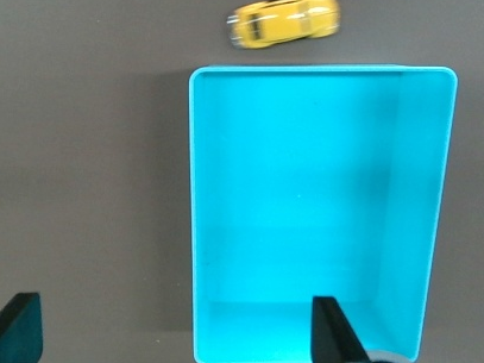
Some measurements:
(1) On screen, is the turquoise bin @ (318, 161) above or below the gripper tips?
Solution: above
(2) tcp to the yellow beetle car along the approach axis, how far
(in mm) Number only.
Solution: 338
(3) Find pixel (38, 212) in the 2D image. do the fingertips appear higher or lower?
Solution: lower
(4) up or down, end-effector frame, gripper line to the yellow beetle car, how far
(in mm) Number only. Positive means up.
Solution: +152
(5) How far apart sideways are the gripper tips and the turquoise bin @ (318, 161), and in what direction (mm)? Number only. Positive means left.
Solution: -138
